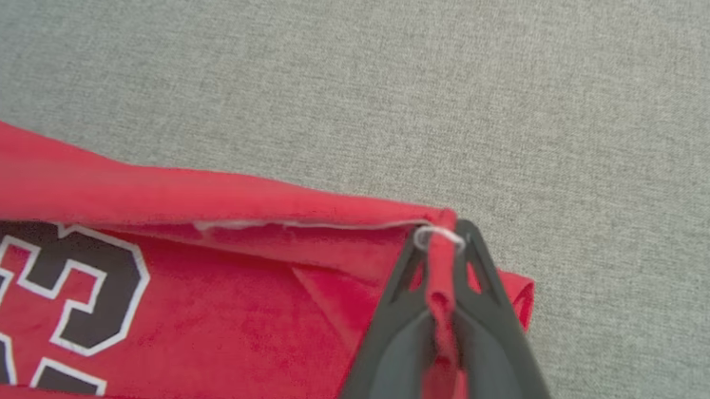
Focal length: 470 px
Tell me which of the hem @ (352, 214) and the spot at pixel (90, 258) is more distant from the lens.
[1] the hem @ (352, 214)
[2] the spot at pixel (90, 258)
2
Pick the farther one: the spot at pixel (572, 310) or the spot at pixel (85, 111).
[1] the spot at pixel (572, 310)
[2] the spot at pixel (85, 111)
2
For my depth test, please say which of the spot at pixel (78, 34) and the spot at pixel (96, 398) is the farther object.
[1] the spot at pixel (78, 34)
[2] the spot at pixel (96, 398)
1
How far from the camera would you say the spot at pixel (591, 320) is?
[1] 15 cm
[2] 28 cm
1
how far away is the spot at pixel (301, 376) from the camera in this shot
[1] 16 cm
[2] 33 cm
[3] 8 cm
1
